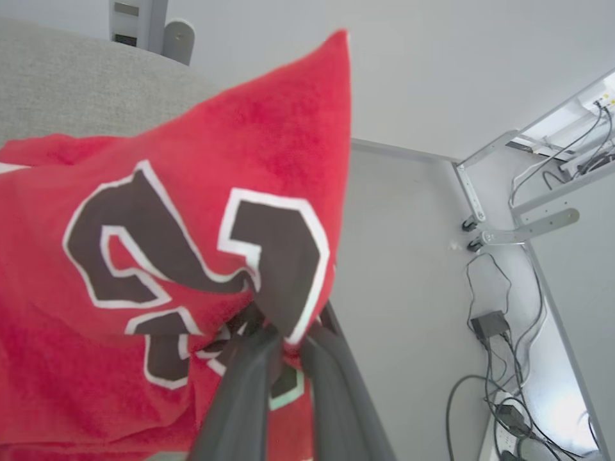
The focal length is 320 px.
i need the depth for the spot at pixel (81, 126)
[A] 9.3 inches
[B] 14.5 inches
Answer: A
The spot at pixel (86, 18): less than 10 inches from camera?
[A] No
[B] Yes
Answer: A
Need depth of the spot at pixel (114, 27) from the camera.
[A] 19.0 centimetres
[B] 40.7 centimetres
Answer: B
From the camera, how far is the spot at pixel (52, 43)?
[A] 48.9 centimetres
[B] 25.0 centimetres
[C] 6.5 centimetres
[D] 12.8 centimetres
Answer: B
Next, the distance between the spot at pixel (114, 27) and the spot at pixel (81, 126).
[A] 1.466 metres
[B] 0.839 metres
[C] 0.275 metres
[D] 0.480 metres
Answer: C
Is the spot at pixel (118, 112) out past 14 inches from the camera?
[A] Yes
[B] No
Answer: B
